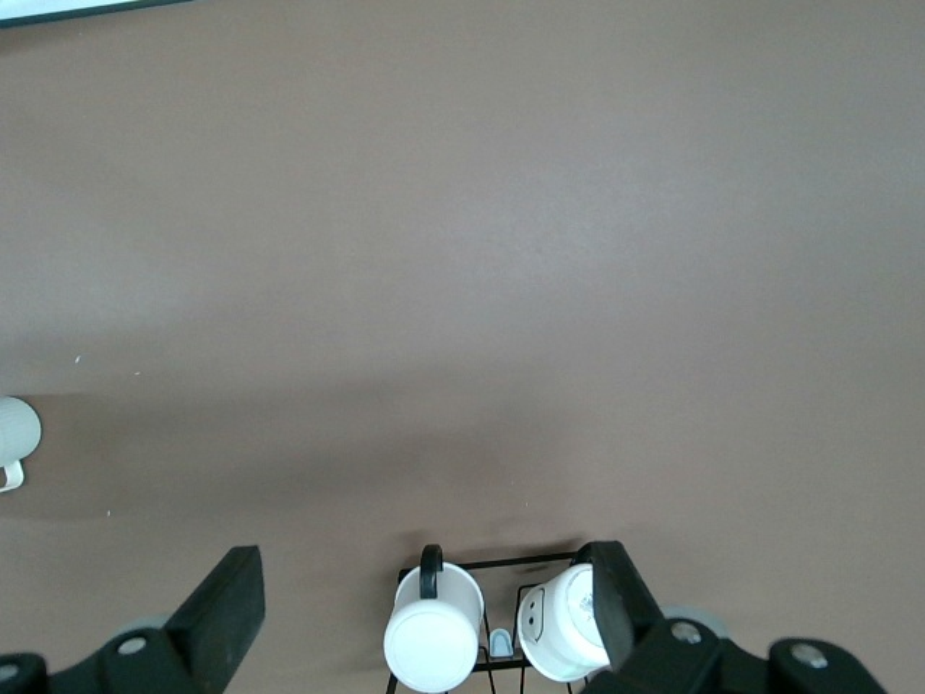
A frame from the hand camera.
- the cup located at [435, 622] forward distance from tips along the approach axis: 12.5 in
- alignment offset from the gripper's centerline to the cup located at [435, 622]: 0.5 in to the left / 8.9 in down
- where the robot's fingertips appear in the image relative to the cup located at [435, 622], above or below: above
